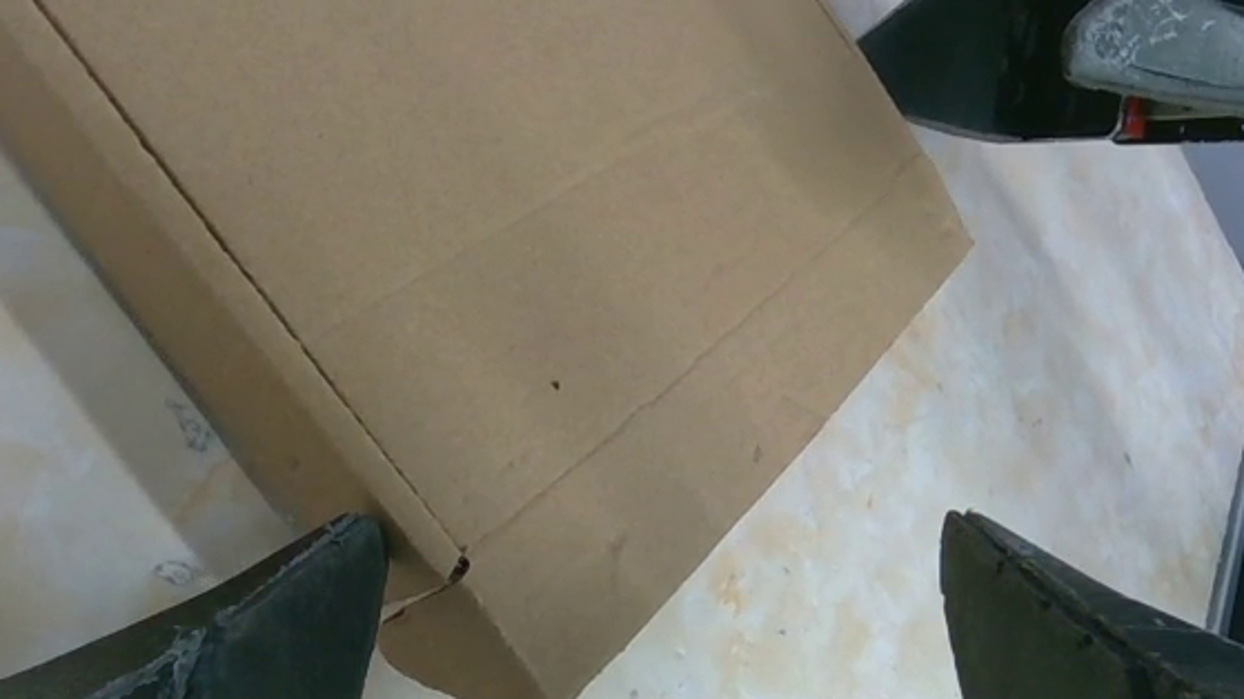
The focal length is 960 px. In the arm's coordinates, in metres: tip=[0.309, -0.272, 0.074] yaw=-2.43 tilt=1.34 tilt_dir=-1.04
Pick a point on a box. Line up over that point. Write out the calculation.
Box: pixel (457, 139)
Where the gripper would land: (589, 561)
Offset right in the image ≈ -0.033 m
Offset up in the image ≈ 0.072 m
Image right, in the arm's axes = (cos(yaw), sin(yaw)) = (cos(-2.43), sin(-2.43)) = (-0.757, -0.653)
Image up, in the arm's axes = (-sin(yaw), cos(yaw)) = (0.653, -0.757)
Move = offset right × image right + offset up × image up = -0.033 × (-0.757, -0.653) + 0.072 × (0.653, -0.757) = (0.072, -0.033) m
New position = tip + move = (0.309, -0.272) + (0.072, -0.033) = (0.381, -0.305) m
Distance to move = √(0.072² + (-0.033)²) = 0.079 m
Lined up before the move (within 0.02 m)? 0.079 ≥ 0.02, so no
